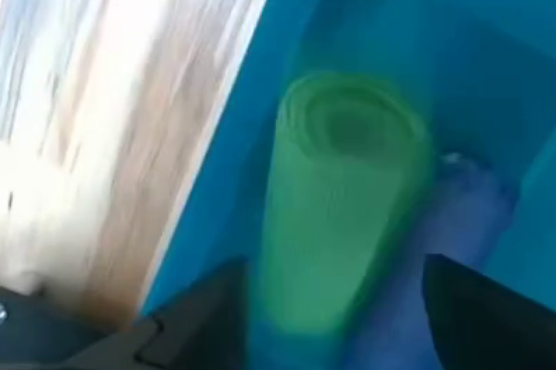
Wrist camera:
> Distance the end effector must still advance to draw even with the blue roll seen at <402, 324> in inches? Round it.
Approximately 2in.
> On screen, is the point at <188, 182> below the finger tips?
No.
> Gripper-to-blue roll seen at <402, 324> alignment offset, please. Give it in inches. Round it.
Right 1in / down 2in.
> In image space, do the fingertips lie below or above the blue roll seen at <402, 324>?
Above.
